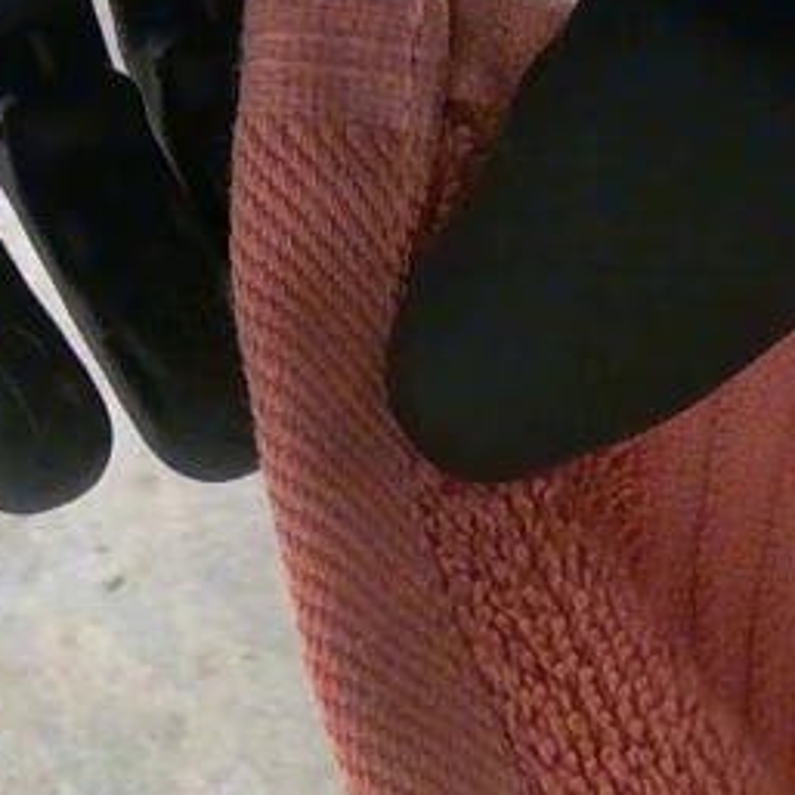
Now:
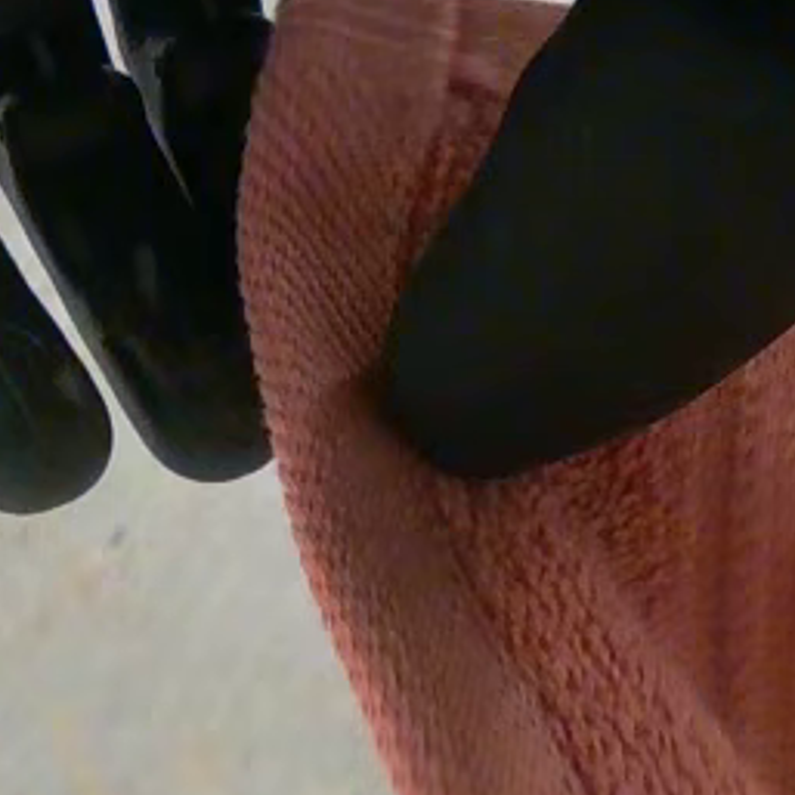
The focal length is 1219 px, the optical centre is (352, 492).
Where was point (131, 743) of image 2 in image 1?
out of view
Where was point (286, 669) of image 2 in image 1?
out of view
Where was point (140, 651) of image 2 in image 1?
out of view
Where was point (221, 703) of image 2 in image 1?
out of view
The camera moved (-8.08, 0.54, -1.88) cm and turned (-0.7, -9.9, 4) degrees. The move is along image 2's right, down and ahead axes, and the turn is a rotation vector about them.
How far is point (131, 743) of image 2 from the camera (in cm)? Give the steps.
Match in image 1: out of view, so can't triangulate
Depth ≈ 68.4 cm
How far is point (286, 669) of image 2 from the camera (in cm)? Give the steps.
Match in image 1: out of view, so can't triangulate
Depth ≈ 68.9 cm
